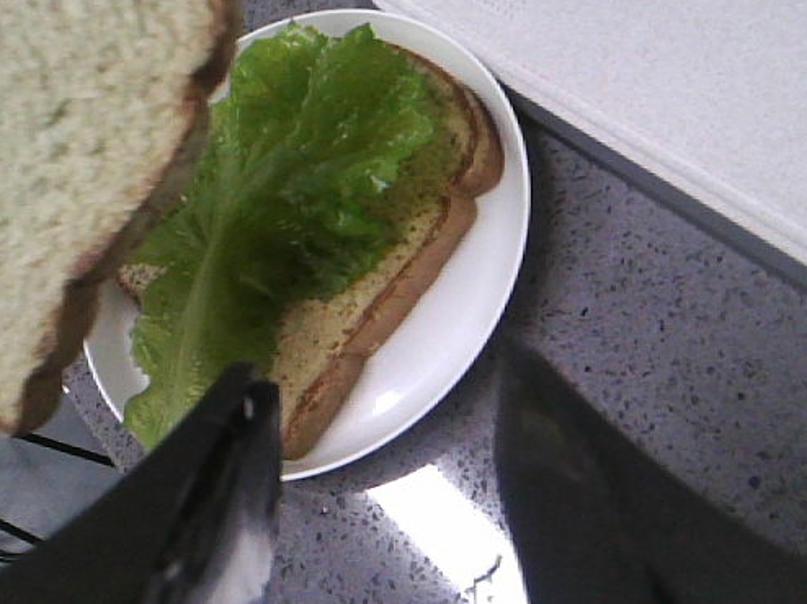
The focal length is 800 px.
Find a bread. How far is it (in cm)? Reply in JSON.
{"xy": [327, 337], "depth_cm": 26.8}
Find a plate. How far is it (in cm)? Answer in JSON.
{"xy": [440, 338], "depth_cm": 26.5}
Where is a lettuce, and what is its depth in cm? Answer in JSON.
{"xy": [280, 222], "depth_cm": 27.6}
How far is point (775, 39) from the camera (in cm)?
26.9
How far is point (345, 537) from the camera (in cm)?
26.0
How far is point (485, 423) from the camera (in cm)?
25.8
